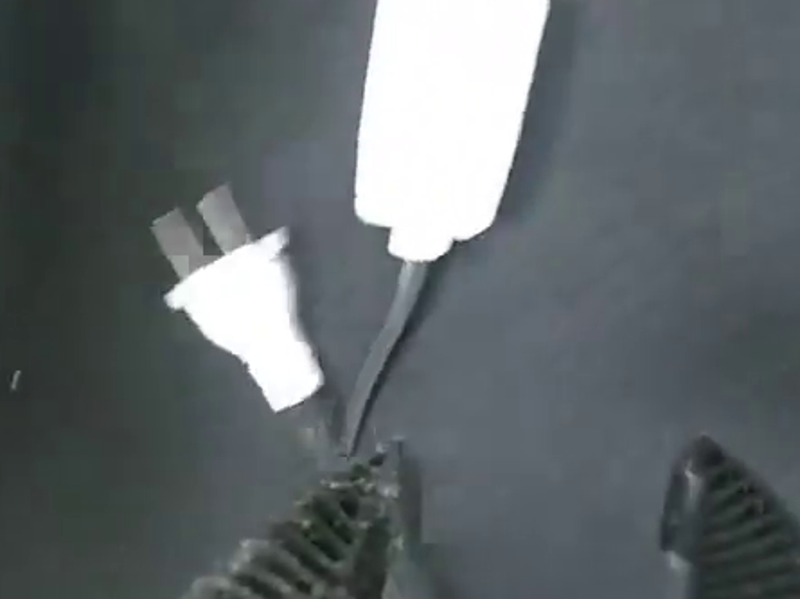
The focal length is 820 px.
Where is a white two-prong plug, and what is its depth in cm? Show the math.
Position in the image: (236, 294)
Opposite edges: (208, 195), (255, 381)
Apparent size = √((255 - 208)² + (381 - 195)²) = 192 px
True size ≈ 4.8 cm
Distance from the camera = focal length × true size / apparent size = 820 × 4.8 / 192 = 20.5 cm
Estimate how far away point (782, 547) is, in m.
0.102
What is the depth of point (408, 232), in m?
0.182
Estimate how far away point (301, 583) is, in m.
0.099
